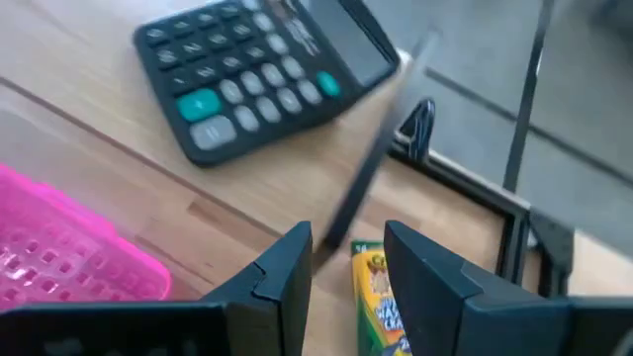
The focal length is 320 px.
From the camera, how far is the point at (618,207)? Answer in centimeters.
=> 163 centimeters.
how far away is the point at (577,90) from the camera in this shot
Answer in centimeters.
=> 200 centimeters.
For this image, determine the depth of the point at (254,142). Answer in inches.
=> 8 inches.
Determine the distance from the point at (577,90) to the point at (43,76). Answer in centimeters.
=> 257 centimeters.
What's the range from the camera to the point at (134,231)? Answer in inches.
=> 12 inches.
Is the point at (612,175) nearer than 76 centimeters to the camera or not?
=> No.
